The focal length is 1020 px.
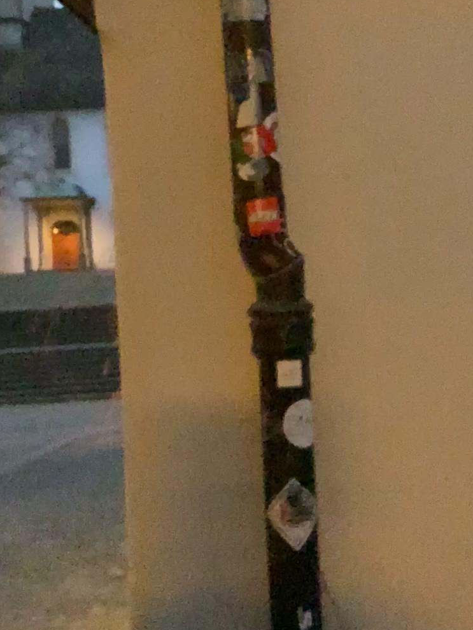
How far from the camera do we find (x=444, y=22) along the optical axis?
202cm

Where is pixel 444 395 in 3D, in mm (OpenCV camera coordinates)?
(418, 162, 2058)

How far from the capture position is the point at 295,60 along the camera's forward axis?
2034mm

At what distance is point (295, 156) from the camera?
204cm

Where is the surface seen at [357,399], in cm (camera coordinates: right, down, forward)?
(24, 17, 207)

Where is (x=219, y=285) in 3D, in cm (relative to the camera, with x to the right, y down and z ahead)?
(-3, -6, 203)

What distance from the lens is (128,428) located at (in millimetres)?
2097

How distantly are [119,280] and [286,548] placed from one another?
24.8 inches

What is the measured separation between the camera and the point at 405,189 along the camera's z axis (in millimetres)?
2039

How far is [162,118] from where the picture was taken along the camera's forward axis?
2050mm

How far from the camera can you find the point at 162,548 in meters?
2.07

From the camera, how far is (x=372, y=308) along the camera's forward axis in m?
2.05

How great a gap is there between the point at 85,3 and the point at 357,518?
46.3 inches

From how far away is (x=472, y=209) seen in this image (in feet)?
6.69

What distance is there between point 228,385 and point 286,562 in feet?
1.18
